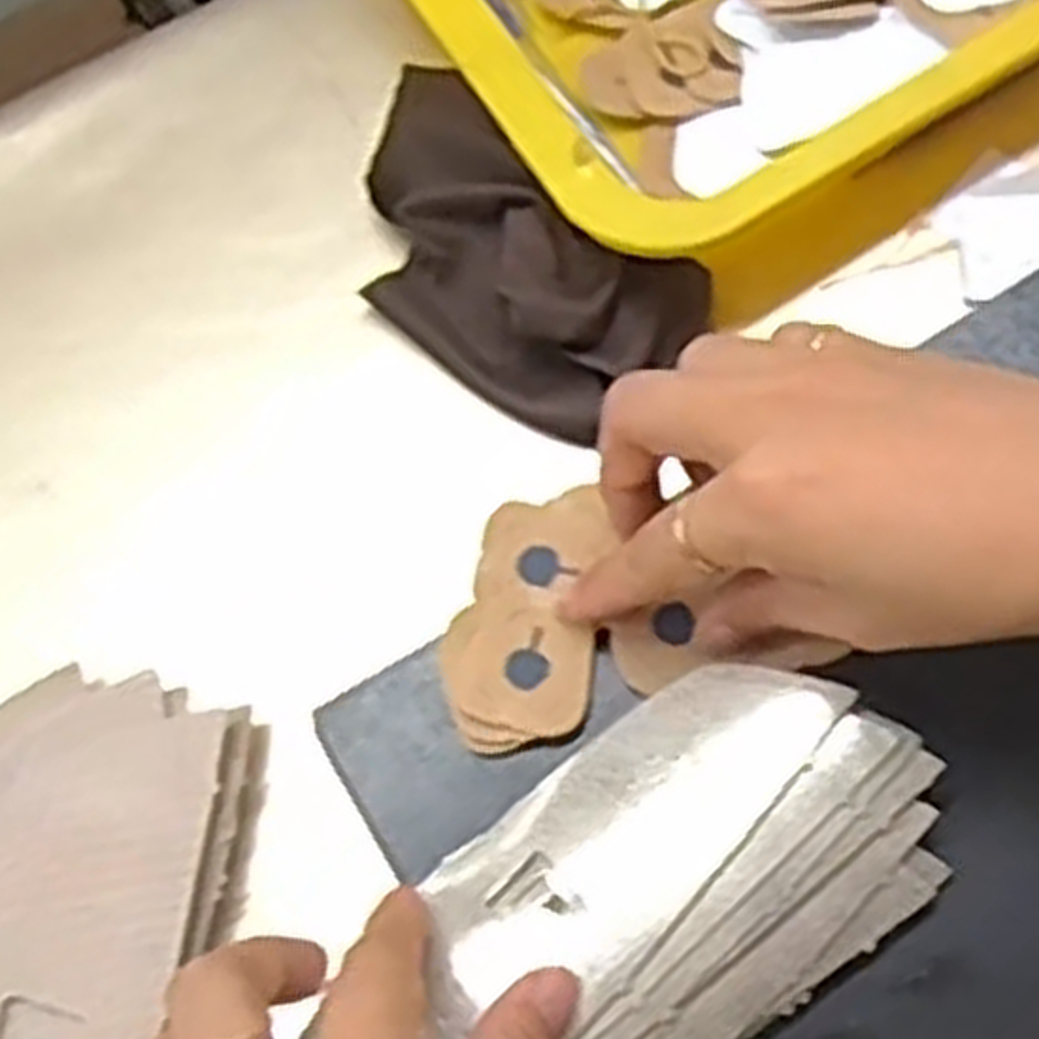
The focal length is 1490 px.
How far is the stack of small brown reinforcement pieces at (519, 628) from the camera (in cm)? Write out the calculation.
Edge pixels: (541, 503), (501, 755)
Physical span ≈ 6.8 cm
Apparent span = √((541 - 501)² + (755 - 503)²) = 255 px
Distance from the camera = focal length × physical span / apparent span = 1490 × 6.8 / 255 = 39.7 cm
